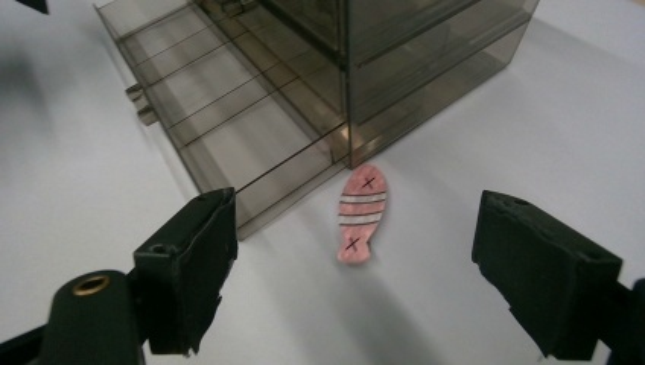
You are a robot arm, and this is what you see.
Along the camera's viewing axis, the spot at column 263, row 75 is 231mm out.
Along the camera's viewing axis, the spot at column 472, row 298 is 145mm out.
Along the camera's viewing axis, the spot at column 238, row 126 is 211mm out.
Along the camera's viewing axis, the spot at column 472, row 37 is 164mm out.
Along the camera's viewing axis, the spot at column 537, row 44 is 222mm out.
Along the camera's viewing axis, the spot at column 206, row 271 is 75mm out.
